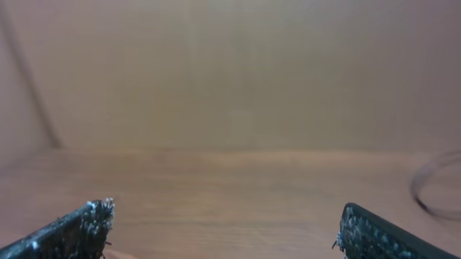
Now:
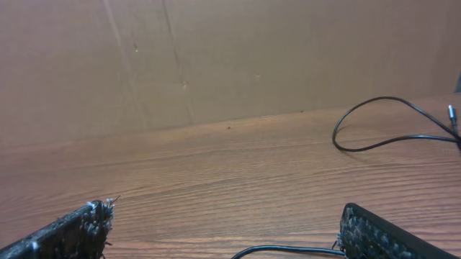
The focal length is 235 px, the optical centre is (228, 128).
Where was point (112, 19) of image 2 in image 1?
[193, 47]
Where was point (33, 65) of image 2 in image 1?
[124, 83]
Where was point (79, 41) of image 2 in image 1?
[163, 65]
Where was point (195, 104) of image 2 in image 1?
[260, 130]
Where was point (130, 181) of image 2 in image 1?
[198, 203]
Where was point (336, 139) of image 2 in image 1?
[420, 193]
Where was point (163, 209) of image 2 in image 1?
[229, 240]
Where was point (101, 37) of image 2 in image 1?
[181, 62]
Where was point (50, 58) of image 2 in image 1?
[138, 78]
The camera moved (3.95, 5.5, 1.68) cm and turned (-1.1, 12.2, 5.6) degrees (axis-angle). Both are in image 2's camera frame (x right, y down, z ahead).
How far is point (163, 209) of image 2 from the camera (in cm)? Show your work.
In image 1: (229, 240)
Lens distortion: small
Corrected for the turn = (229, 240) rotated by (1.1, -12.2, -5.6) degrees = (189, 238)
Disparity in y = 238 - 209 = 29 px
Pixels from centre = 238 - 128 = 110 px
Depth = (focal length * move down - pixels from centre * move ahead) / disparity = (235 * 5.5 - 110 * 1.68) / 29 = (1292.5 - 184.8) / 29 = 1107.7 / 29 = 38.2 cm
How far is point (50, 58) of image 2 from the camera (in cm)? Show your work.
In image 1: (138, 78)
Lens distortion: small
Corrected for the turn = (138, 78) rotated by (1.1, -12.2, -5.6) degrees = (68, 80)
Disparity in y = 80 - 58 = 22 px
Pixels from centre = 80 - 128 = -48 px
Depth = (focal length * move down - pixels from centre * move ahead) / disparity = (235 * 5.5 - (-48) * 1.68) / 22 = (1292.5 - (-80.64)) / 22 = 1373.14 / 22 = 62.4 cm
